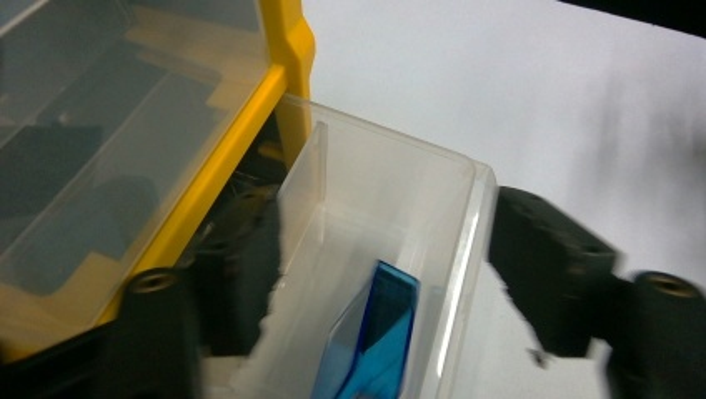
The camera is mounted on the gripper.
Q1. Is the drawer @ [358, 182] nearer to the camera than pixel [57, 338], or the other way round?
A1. Pixel [57, 338].

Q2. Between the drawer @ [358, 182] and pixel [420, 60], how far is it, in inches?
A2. 7.4 inches.

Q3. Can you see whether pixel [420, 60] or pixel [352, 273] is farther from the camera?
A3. Pixel [420, 60].

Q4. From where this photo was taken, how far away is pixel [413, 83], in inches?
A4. 12.2 inches.

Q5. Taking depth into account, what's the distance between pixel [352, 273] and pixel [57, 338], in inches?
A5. 6.2 inches.

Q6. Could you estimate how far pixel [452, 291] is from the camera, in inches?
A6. 4.7 inches.

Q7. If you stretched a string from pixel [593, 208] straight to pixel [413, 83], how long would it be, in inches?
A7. 6.7 inches.

